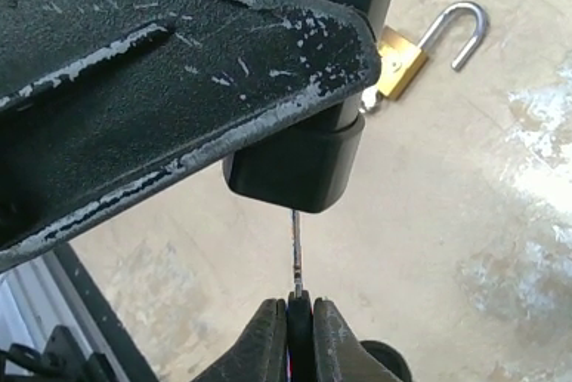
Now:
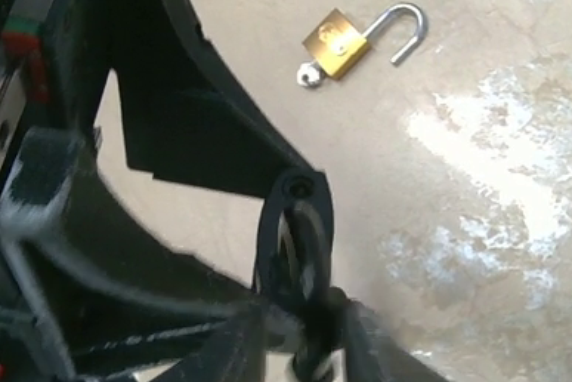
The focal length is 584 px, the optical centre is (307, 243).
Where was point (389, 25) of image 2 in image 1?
[446, 30]
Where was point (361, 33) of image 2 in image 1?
[416, 45]
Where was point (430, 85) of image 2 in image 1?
[499, 83]
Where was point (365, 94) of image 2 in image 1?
[427, 108]
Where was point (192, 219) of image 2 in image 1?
[258, 274]
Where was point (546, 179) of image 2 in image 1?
out of view
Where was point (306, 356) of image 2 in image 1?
moved
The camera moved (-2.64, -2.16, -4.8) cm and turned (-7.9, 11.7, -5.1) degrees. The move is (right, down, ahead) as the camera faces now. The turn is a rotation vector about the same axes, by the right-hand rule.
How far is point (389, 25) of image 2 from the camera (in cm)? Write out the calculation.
In image 1: (446, 30)
Lens distortion: small
With the camera's turn undone = (446, 30) rotated by (7.9, -11.7, 5.1) degrees = (351, -50)
Disparity in y = -50 - 25 = -75 px
Pixels from centre = -50 - 243 = -293 px
Depth = (focal length * move down - pixels from centre * move ahead) / disparity = (584 * (-2.16) - (-293) * (-4.8)) / (-75) = (-1261.44 - 1406.4) / (-75) = -2667.84 / (-75) = 35.6 cm
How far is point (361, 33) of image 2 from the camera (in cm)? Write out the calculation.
In image 1: (416, 45)
Lens distortion: small
With the camera's turn undone = (416, 45) rotated by (7.9, -11.7, 5.1) degrees = (320, -39)
Disparity in y = -39 - 33 = -72 px
Pixels from centre = -39 - 243 = -282 px
Depth = (focal length * move down - pixels from centre * move ahead) / disparity = (584 * (-2.16) - (-282) * (-4.8)) / (-72) = (-1261.44 - 1353.6) / (-72) = -2615.04 / (-72) = 36.3 cm
